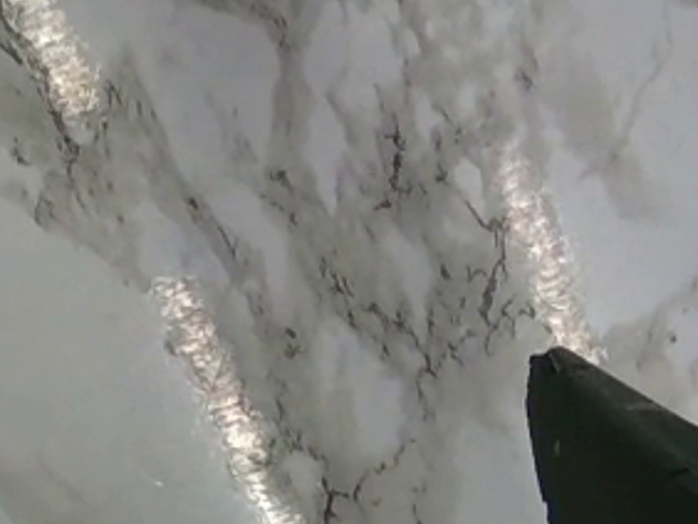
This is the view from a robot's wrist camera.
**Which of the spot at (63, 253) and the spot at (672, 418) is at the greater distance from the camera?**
spot at (63, 253)

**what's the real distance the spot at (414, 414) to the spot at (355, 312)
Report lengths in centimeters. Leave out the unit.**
3.4

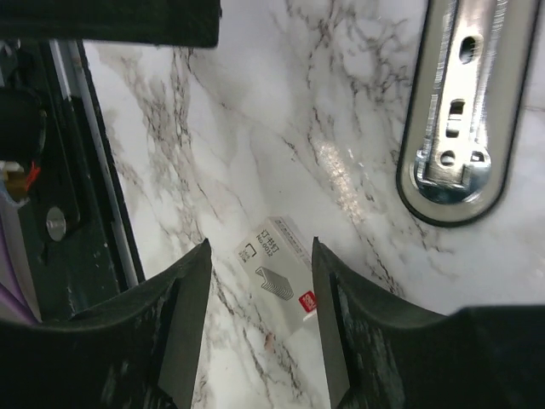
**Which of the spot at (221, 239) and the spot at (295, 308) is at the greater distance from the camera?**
spot at (221, 239)

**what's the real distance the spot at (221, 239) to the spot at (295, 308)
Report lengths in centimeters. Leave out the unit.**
6.7

